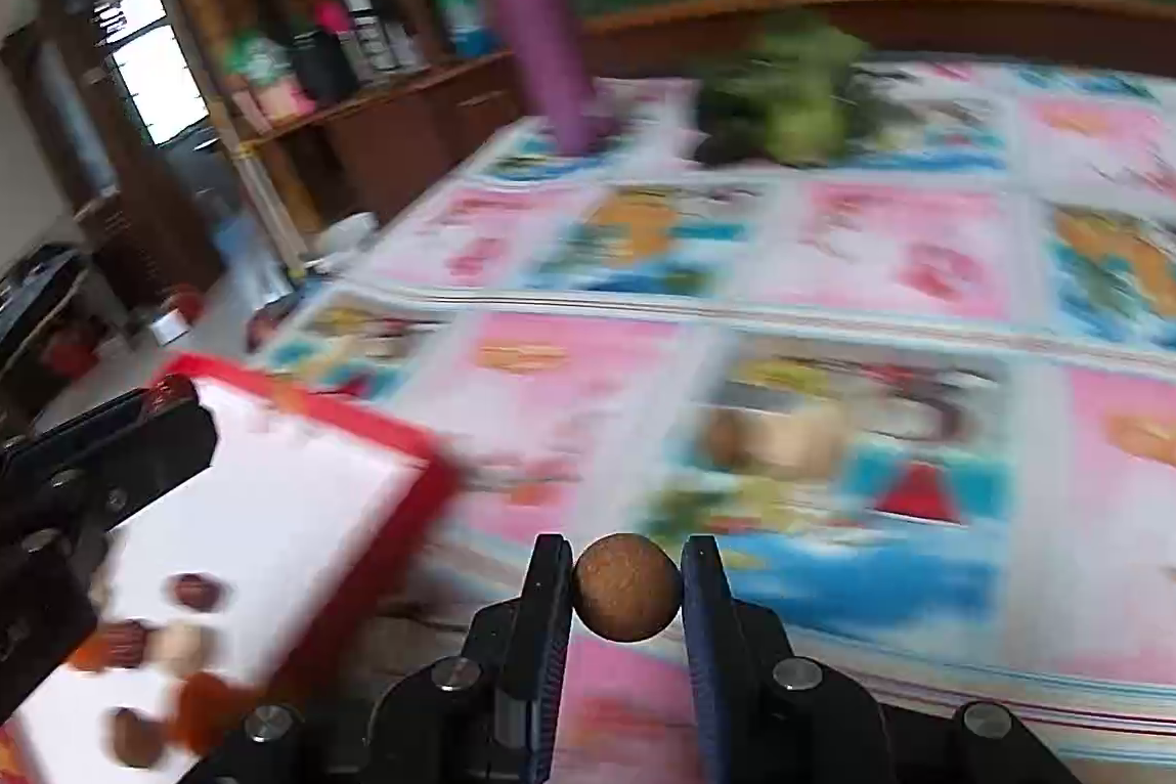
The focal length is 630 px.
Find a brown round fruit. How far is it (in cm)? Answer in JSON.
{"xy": [629, 586], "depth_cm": 11.0}
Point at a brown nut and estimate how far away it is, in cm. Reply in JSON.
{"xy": [134, 735], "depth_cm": 16.1}
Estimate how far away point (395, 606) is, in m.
0.214
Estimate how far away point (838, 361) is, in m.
0.246
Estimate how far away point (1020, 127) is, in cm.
35.3
